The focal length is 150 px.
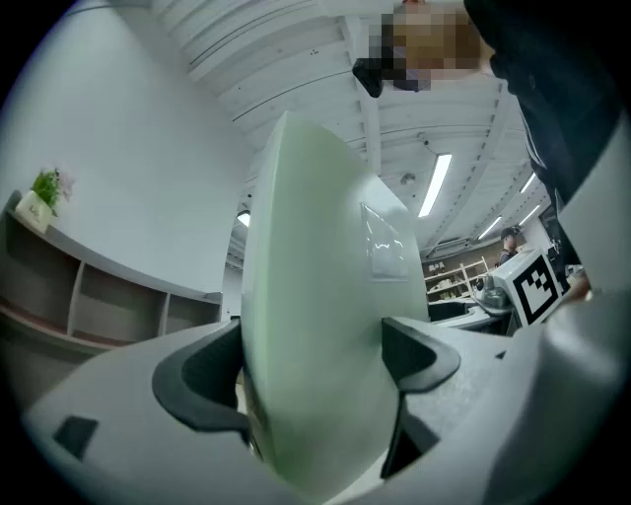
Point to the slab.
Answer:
[315, 296]

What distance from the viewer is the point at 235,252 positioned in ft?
12.274

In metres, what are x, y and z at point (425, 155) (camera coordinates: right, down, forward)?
(1.556, -1.366, 1.629)

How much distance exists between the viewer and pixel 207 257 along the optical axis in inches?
28.56

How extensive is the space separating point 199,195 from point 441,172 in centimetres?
243.4

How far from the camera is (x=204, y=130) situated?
2.489 feet

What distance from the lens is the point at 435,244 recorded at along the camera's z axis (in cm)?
412.9

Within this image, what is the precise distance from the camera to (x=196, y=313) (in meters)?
0.555

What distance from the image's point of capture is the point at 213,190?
838 mm

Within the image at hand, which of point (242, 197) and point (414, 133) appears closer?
point (414, 133)

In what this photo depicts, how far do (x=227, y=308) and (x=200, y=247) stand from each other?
423.1cm

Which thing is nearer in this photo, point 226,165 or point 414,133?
point 226,165

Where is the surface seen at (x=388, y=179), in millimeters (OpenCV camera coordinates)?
(1114, -1105, 2030)

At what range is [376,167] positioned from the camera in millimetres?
1595

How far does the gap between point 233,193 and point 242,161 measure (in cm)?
44.1

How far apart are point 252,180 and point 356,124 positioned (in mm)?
1467

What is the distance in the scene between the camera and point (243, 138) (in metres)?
1.246

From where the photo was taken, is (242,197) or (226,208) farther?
(242,197)
